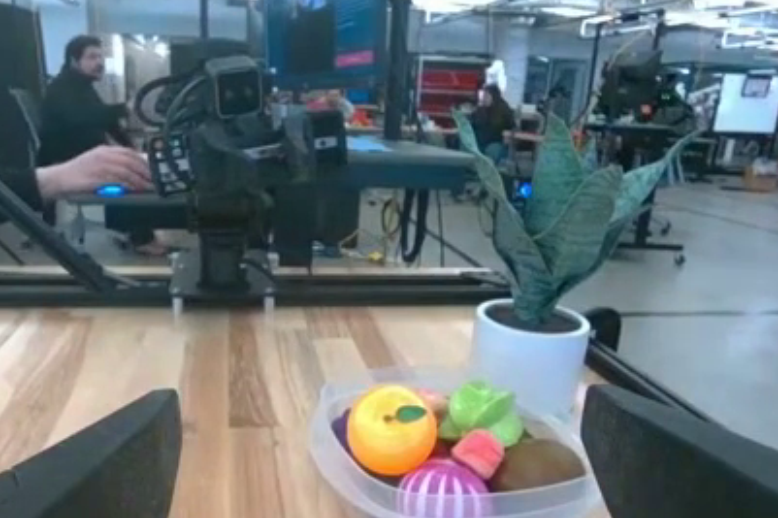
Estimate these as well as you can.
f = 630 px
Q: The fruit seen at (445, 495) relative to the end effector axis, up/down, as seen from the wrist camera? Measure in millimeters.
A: down 153
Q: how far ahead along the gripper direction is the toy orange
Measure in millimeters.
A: 212
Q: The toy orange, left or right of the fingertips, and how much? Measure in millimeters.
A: right 27
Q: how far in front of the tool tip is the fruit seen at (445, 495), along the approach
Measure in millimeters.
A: 177
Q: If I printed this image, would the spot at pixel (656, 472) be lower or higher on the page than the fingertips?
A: lower
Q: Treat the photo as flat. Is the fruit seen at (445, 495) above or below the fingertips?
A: below
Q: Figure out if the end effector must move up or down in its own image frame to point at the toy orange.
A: down
